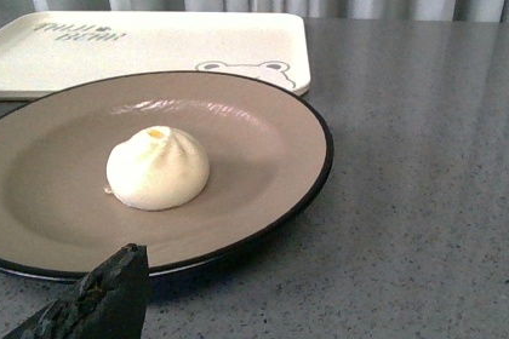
Question: What's the approach distance from the fingertips to the plate at pixel (22, 202)? Use mm.
Answer: 141 millimeters

Question: From the jaws, how far left or right is the plate at pixel (22, 202)? Use mm.
Answer: left 161 millimeters

